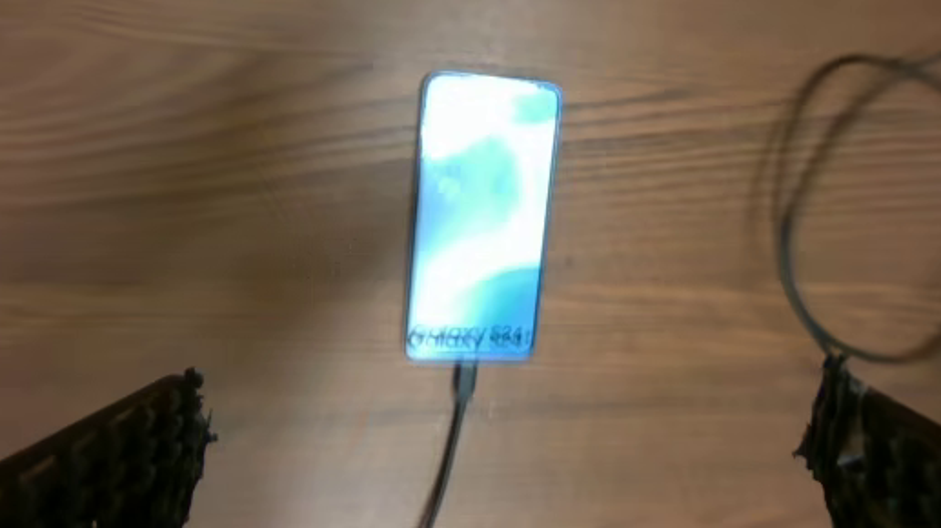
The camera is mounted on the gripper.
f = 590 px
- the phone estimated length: 157 millimetres
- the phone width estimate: 74 millimetres
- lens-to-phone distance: 317 millimetres
